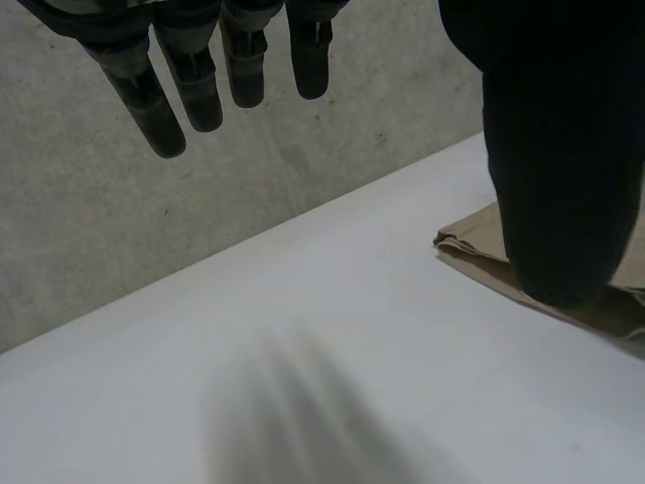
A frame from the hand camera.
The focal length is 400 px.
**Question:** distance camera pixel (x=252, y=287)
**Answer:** 547mm

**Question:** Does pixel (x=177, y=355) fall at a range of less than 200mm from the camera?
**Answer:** no

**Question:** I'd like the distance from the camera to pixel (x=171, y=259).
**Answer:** 672mm

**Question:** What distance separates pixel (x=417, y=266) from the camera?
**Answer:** 473mm

